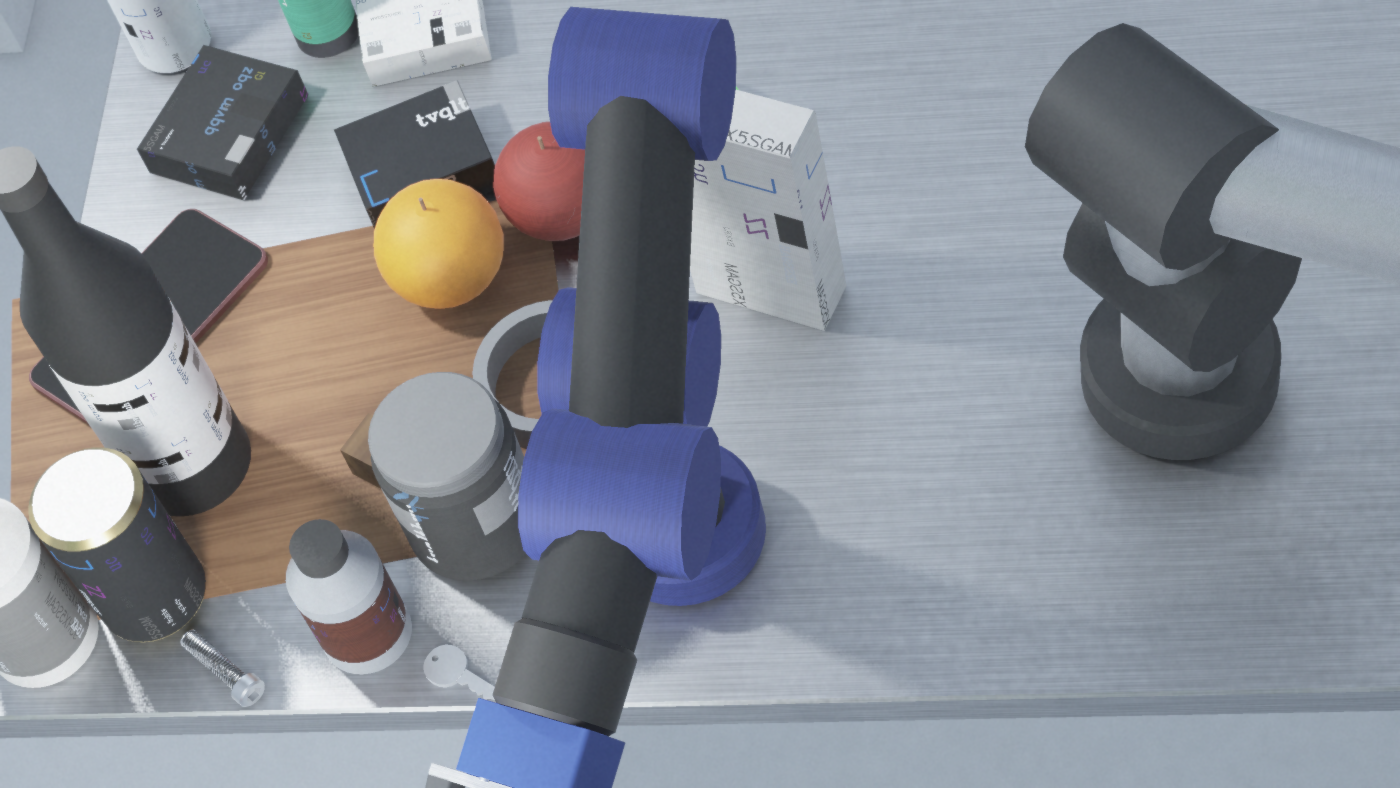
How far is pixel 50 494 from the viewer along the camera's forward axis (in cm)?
144.0

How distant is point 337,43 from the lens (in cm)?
173.5

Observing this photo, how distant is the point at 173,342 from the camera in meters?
1.456

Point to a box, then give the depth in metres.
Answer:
(416, 147), 1.648 metres

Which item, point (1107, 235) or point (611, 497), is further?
point (1107, 235)

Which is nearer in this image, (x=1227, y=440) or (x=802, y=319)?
(x=1227, y=440)

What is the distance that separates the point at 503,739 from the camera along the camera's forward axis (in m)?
1.197

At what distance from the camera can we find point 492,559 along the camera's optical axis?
4.892 ft

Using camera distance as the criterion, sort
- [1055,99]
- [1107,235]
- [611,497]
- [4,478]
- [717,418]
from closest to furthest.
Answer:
[611,497] < [1055,99] < [1107,235] < [717,418] < [4,478]

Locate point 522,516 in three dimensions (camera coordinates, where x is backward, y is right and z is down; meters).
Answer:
(-1.206, -0.083, 0.057)

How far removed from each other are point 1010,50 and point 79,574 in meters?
0.668

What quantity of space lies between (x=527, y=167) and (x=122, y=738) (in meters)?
1.171

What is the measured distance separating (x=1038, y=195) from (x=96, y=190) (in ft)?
2.029

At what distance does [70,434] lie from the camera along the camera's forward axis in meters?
1.610

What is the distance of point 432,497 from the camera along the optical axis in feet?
4.699

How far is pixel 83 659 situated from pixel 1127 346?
63.3cm

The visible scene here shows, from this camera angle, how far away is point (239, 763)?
251.2 centimetres

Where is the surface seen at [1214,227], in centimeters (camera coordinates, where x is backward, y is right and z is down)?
(-129.1, 25.7, -8.3)

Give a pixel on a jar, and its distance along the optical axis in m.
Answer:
(450,474), 1.420 m
